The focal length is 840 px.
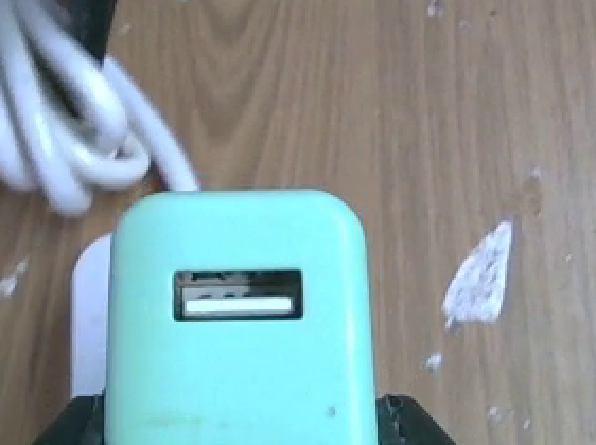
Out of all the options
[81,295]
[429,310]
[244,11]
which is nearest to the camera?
[81,295]

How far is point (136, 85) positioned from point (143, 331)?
0.15m

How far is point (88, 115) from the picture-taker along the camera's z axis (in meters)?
0.19

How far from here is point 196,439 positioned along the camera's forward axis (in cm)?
7.8

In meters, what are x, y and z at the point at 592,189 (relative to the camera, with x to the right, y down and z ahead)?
(0.074, -0.009, 0.215)

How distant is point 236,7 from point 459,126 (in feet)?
0.23

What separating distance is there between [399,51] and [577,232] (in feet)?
0.22

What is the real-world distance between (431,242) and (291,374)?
0.13 metres

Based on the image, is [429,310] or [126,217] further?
[429,310]

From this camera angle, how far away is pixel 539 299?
0.676ft

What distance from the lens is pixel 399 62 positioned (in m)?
0.23

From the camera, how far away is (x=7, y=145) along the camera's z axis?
0.19 metres

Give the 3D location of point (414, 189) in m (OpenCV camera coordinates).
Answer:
(0.029, -0.009, 0.215)

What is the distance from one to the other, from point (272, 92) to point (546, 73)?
74 millimetres

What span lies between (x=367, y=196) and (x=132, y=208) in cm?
13.2

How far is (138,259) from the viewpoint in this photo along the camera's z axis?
0.276ft

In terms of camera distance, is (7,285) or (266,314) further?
(7,285)

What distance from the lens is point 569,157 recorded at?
0.22 m

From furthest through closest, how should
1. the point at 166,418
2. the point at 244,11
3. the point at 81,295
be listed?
1. the point at 244,11
2. the point at 81,295
3. the point at 166,418

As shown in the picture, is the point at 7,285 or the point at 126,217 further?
the point at 7,285

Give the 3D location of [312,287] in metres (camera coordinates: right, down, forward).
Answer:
(0.001, 0.006, 0.084)

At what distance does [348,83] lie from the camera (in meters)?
0.23

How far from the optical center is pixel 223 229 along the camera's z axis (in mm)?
85
